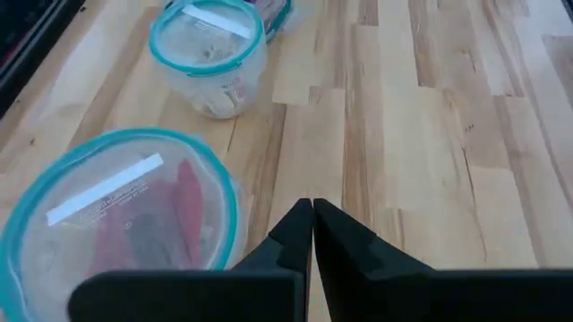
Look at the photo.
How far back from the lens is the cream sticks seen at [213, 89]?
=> 28.7cm
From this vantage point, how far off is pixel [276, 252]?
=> 6.5cm
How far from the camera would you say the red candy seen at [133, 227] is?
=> 23.2cm
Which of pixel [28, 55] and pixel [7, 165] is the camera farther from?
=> pixel [28, 55]
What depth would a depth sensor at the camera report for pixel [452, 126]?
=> 34.0cm
